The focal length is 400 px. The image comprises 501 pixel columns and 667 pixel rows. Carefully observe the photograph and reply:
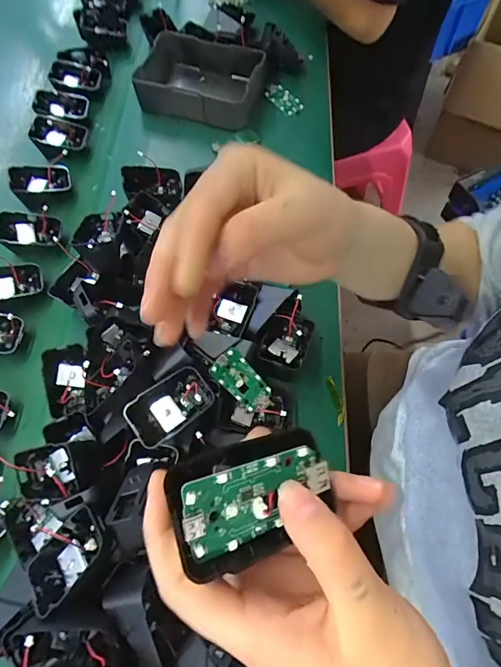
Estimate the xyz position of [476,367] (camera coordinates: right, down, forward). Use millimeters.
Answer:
(142, 22, 251)

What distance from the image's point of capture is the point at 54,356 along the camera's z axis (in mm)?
388

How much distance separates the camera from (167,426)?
34.0cm

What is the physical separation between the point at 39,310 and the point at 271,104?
42.9 centimetres

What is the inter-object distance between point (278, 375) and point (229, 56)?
19.31 inches

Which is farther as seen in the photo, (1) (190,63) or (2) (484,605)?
(1) (190,63)

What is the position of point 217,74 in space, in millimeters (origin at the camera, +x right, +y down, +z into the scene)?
(-50, -393, 606)

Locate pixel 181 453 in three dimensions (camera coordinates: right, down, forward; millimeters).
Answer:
(-60, 105, 349)

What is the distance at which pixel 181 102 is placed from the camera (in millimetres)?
548

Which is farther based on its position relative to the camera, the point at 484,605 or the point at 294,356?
the point at 294,356

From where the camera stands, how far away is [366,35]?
1.952ft

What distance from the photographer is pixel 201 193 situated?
170mm

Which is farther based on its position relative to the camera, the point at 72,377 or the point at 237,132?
the point at 237,132

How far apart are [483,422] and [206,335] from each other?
0.773ft

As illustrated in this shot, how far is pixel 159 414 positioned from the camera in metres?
0.344

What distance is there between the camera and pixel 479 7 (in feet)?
3.548

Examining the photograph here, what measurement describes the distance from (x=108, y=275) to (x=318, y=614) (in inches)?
13.70

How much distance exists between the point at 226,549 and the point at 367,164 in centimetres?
90.4

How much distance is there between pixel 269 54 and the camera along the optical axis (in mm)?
584

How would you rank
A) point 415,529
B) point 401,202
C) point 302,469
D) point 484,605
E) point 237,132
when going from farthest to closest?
point 401,202 > point 237,132 > point 415,529 > point 484,605 > point 302,469

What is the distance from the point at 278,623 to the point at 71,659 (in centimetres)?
23.7

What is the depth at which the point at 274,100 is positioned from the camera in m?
0.588

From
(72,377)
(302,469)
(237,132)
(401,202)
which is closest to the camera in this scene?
(302,469)
